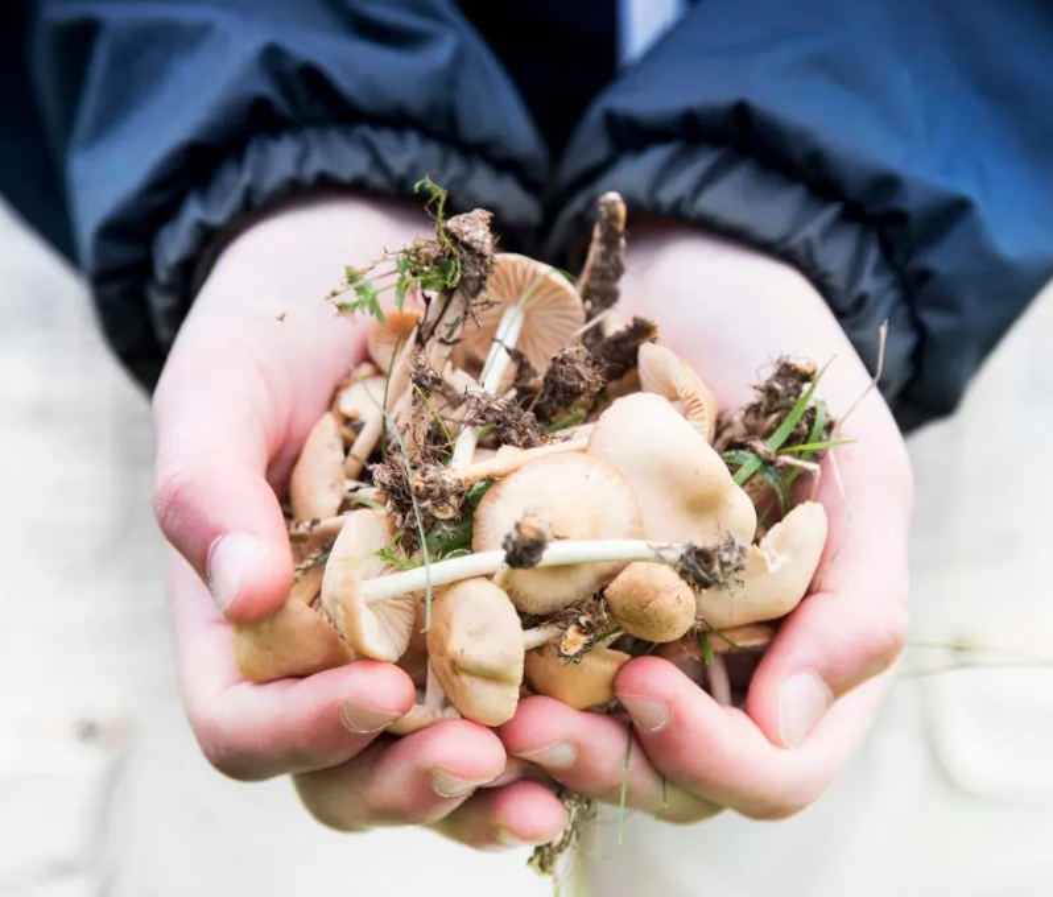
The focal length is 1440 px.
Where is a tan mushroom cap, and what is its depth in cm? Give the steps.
Location: (672, 472)
Opposite edges: (608, 408), (747, 544)
Size in pixels = √((747 - 608)² + (544 - 408)²) = 194 px
True size ≈ 4.1 cm
Depth = focal length × true size / size in pixels = 1440 × 4.1 / 194 = 30.4 cm
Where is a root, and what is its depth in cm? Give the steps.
Location: (605, 256)
Opposite edges: (594, 317), (615, 193)
Size in pixels = √((615 - 594)² + (317 - 193)²) = 126 px
True size ≈ 3.2 cm
Depth = focal length × true size / size in pixels = 1440 × 3.2 / 126 = 36.6 cm
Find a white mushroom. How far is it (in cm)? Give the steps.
Location: (771, 573)
Opposite edges: (715, 628), (825, 511)
Size in pixels = √((825 - 715)² + (628 - 511)²) = 161 px
True size ≈ 3.6 cm
Depth = focal length × true size / size in pixels = 1440 × 3.6 / 161 = 32.2 cm
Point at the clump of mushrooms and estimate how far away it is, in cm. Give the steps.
Location: (540, 492)
Opposite edges: (292, 492), (825, 513)
Size in pixels = √((825 - 292)² + (513 - 492)²) = 533 px
True size ≈ 11.5 cm
Depth = focal length × true size / size in pixels = 1440 × 11.5 / 533 = 31.1 cm
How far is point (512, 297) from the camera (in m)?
0.356
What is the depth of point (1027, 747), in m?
0.499
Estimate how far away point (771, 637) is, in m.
0.341
